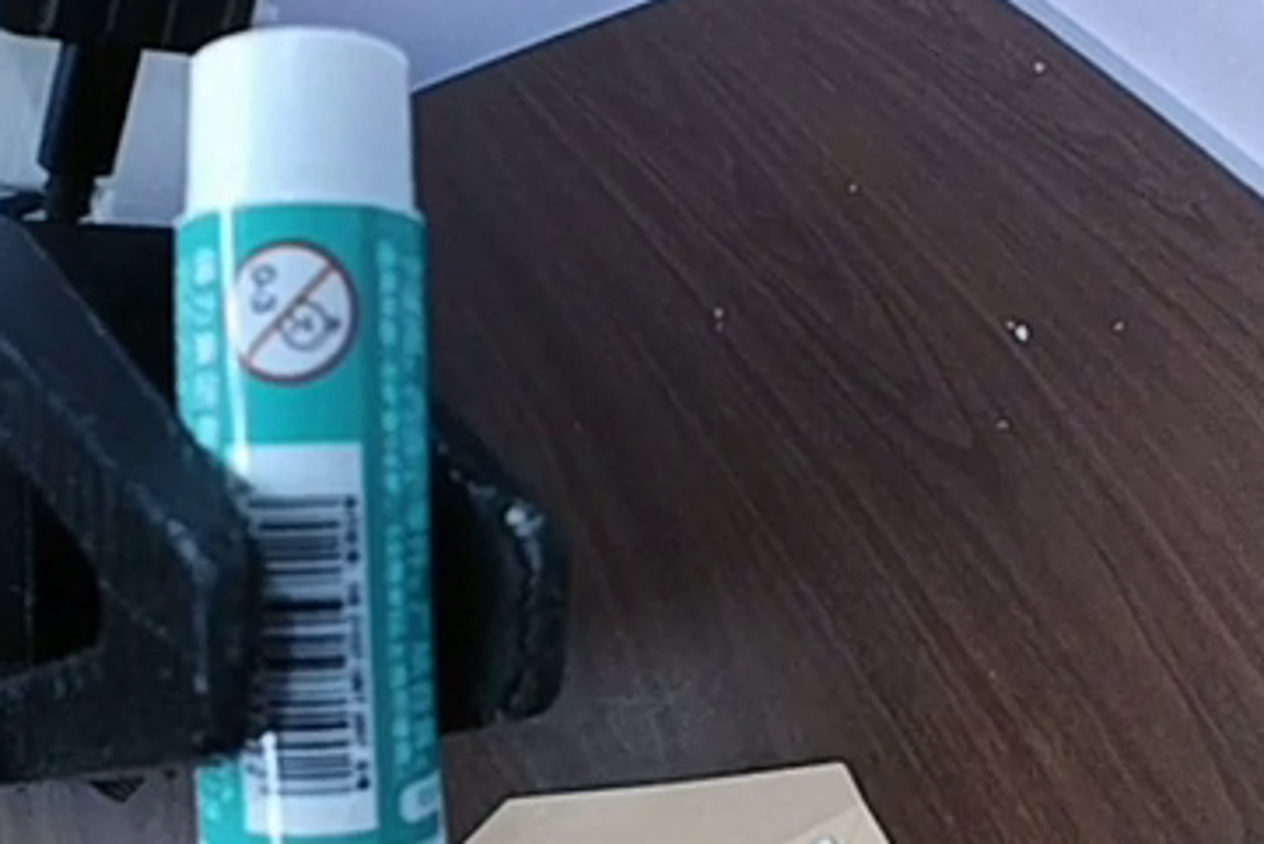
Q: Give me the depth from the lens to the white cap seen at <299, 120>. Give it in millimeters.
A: Approximately 84 millimeters.
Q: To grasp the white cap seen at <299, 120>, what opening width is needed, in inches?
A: 0.7 inches wide.
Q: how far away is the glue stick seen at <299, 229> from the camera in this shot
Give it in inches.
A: About 3.3 inches from the camera.
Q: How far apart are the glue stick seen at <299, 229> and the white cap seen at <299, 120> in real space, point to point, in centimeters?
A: The distance is about 0.8 centimeters.
